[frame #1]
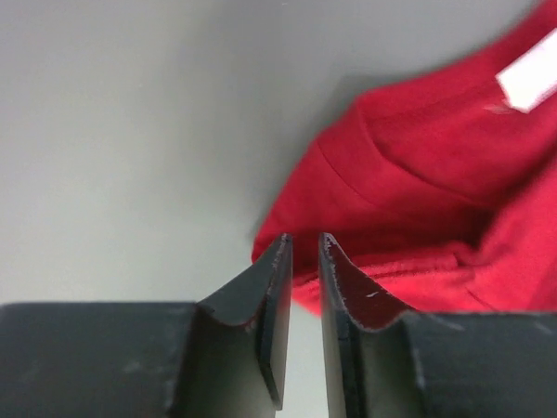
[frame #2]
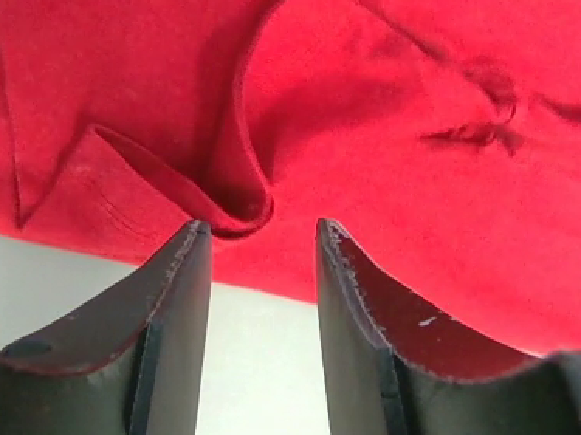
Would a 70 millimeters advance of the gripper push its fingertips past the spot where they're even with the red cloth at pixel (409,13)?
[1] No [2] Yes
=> 1
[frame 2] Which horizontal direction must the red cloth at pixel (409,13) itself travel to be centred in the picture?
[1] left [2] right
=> 1
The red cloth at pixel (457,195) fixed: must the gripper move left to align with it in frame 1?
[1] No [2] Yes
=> 1
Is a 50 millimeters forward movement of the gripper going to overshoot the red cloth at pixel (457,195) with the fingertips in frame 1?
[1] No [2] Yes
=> 2
